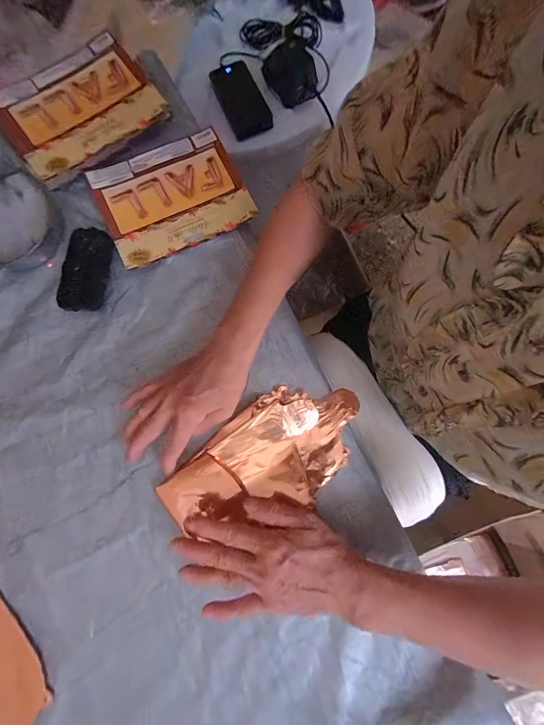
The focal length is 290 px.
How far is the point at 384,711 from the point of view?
0.30 m

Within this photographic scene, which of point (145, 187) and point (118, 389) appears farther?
point (145, 187)

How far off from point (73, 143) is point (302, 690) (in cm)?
71.9

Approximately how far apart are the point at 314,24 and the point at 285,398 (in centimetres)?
73.0

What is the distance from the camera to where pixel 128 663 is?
314mm

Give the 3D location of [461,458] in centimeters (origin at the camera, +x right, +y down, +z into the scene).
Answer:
(19.5, 9.9, 30.0)

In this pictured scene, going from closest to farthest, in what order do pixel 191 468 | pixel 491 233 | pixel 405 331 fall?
pixel 491 233
pixel 405 331
pixel 191 468

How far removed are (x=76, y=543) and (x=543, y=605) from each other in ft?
1.51

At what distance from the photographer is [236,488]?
0.33 meters

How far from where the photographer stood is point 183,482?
336 millimetres

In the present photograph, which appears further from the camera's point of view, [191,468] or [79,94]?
[79,94]

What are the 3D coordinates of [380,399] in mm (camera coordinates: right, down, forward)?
(168, 57, 454)

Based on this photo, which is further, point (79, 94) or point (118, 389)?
point (79, 94)

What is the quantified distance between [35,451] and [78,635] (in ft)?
0.68

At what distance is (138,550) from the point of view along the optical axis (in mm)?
335

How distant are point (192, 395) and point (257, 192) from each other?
1.661ft

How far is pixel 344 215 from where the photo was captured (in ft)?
1.10

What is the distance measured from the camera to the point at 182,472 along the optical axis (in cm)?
34.0

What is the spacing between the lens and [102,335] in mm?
380

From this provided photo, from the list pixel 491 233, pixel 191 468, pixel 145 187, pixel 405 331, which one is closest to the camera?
pixel 491 233

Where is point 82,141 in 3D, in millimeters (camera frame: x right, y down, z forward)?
(-258, -300, 397)

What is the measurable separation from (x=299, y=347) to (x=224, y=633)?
0.34 meters

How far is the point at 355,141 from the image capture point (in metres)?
0.27
